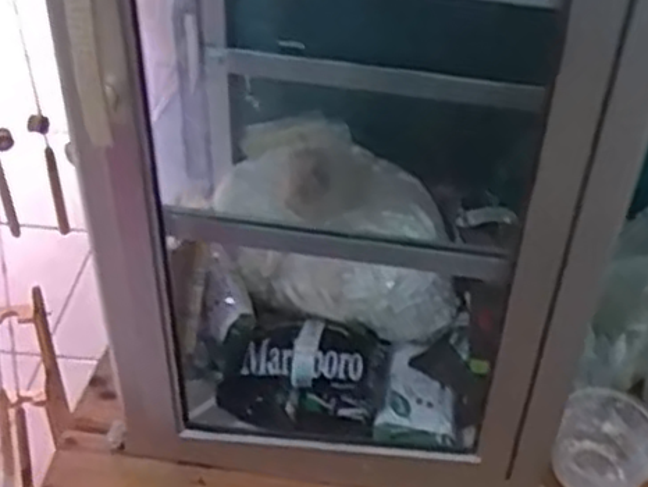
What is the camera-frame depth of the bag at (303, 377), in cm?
74.6
